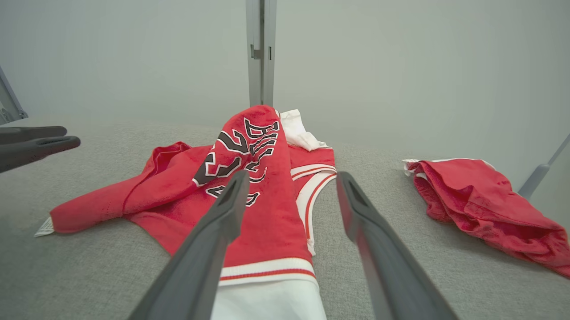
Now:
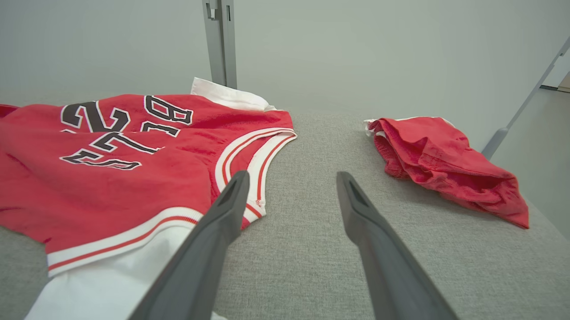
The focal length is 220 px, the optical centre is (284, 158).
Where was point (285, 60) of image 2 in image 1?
[319, 94]
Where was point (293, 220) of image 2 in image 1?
[340, 260]
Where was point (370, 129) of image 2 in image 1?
[410, 169]
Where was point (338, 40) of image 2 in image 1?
[371, 77]
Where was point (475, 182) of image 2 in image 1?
[521, 231]
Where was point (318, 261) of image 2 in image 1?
[367, 305]
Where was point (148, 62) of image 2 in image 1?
[194, 94]
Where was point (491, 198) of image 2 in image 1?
[539, 249]
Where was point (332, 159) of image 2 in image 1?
[373, 199]
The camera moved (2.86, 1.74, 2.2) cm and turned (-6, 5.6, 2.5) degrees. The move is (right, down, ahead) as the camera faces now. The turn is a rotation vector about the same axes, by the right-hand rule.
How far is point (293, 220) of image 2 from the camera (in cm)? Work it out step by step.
In image 1: (340, 260)
Lens distortion: small
Without the rotation = (340, 260) rotated by (6, -5.6, -2.5) degrees = (319, 230)
Shift in x = 319 - 293 = 26 px
Pixels from centre = 319 - 284 = 35 px
Depth = (focal length × move right - pixels from centre × move ahead) / shift = (220 × 2.86 - 35 × 2.2) / 26 = (629.2 - 77) / 26 = 552.2 / 26 = 21.2 cm
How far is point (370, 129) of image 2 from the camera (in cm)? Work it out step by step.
In image 1: (410, 169)
Lens distortion: small
Without the rotation = (410, 169) rotated by (6, -5.6, -2.5) degrees = (383, 141)
Shift in x = 383 - 370 = 13 px
Pixels from centre = 383 - 284 = 99 px
Depth = (focal length × move right - pixels from centre × move ahead) / shift = (220 × 2.86 - 99 × 2.2) / 13 = (629.2 - 217.8) / 13 = 411.4 / 13 = 31.6 cm
